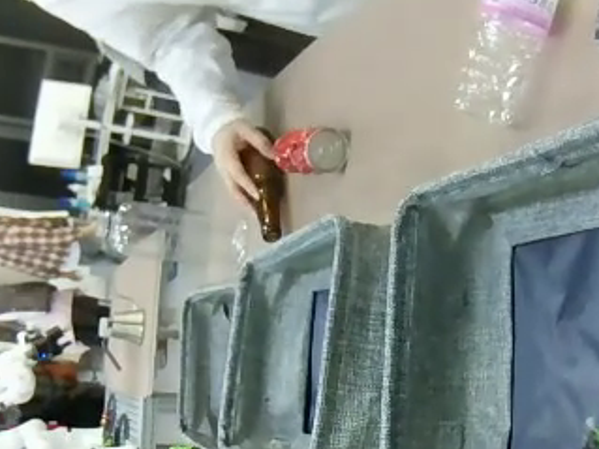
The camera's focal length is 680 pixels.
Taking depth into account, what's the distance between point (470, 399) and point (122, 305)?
The distance is about 226.8 cm.
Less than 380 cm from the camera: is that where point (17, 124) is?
No.
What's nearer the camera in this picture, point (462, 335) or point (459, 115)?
Point (462, 335) is nearer the lens.
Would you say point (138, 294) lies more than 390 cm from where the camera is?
No.
